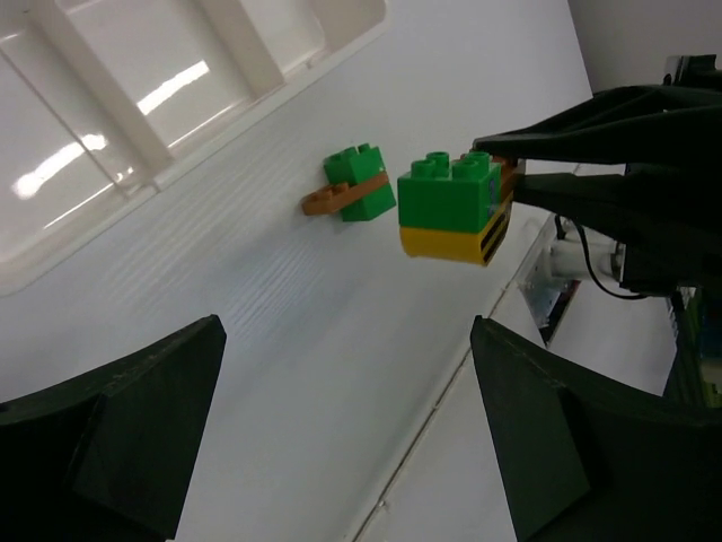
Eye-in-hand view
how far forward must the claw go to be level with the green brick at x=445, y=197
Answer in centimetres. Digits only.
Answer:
4.0
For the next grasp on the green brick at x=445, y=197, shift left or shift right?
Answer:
right
